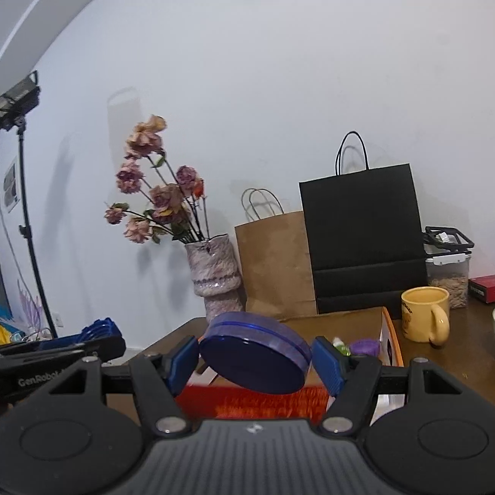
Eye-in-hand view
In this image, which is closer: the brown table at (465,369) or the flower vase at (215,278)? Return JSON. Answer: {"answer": "brown table"}
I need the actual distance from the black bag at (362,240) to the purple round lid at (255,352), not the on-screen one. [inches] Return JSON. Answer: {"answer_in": 19.7}
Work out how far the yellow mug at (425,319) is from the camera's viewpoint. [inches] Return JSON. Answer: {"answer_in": 16.6}
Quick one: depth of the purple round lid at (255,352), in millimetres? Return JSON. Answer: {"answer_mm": 128}
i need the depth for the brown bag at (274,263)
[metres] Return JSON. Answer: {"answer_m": 0.703}
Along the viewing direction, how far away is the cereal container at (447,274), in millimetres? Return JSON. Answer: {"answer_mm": 506}
